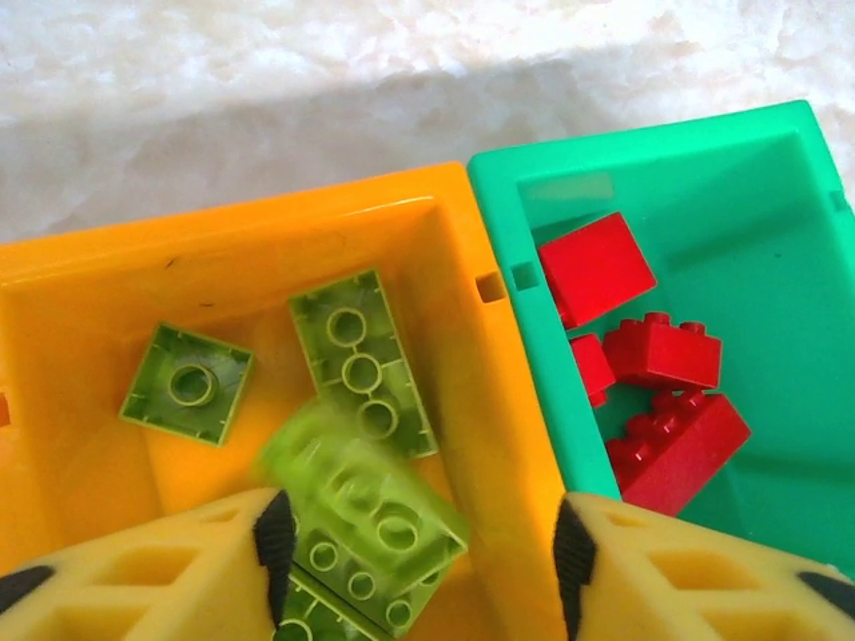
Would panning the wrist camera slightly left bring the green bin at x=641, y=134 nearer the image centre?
no

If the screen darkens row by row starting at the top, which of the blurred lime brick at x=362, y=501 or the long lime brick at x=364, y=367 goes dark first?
the long lime brick

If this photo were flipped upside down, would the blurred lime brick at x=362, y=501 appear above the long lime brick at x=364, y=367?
yes

